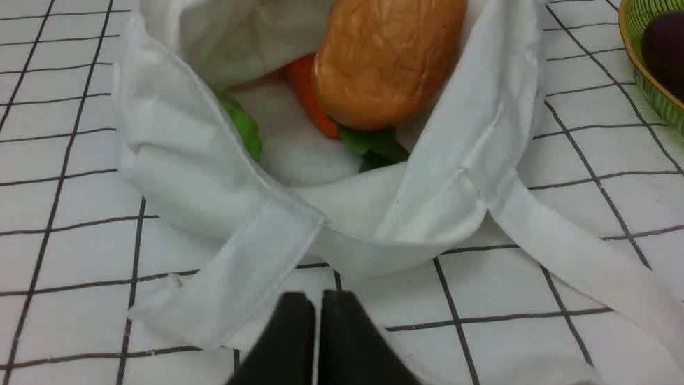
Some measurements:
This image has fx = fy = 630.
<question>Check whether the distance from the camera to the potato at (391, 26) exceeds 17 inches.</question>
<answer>no</answer>
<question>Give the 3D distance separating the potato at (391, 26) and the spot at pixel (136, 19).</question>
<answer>about 4.3 inches</answer>
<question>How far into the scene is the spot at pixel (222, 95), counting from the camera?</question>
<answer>about 12.8 inches</answer>
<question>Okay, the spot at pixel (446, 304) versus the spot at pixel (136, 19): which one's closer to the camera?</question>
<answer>the spot at pixel (136, 19)</answer>
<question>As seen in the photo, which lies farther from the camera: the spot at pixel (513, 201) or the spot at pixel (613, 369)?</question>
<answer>the spot at pixel (513, 201)</answer>
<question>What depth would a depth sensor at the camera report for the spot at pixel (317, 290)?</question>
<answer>about 11.3 inches</answer>
